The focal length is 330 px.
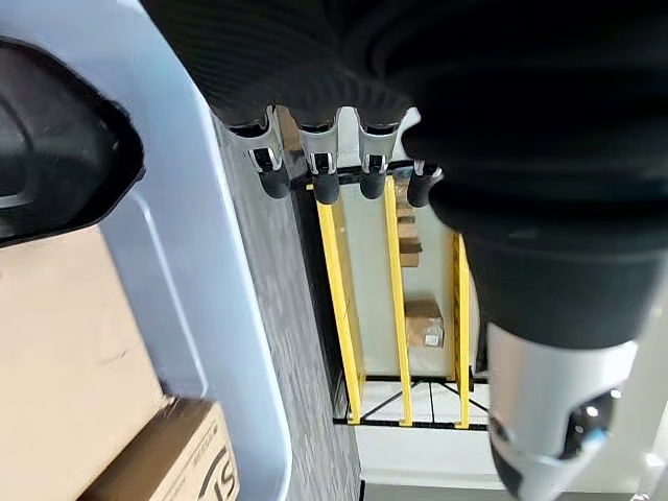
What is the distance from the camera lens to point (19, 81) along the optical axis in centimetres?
14.4

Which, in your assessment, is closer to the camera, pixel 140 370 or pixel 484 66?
pixel 484 66

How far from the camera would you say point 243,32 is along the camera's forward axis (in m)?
0.064

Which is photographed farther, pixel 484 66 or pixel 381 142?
pixel 381 142

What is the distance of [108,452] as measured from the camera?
0.761 ft

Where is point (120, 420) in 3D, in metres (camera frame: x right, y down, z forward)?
(-0.162, 0.111, 0.241)

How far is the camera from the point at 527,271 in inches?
2.21

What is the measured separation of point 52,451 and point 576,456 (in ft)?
0.869

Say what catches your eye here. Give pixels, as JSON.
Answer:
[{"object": "box wall", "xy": [197, 291]}]

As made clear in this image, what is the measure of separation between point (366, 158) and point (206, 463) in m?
0.284

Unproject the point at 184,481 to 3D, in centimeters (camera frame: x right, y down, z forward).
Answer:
(-12.4, 16.8, 25.9)

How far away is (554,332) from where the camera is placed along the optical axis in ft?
0.190

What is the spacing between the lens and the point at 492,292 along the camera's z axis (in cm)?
6.4

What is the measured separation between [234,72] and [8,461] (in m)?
0.233

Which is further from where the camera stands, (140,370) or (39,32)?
(140,370)

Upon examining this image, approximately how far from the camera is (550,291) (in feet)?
0.182

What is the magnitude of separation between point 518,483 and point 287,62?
10.6 cm

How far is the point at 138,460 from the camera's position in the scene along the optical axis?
0.835 ft
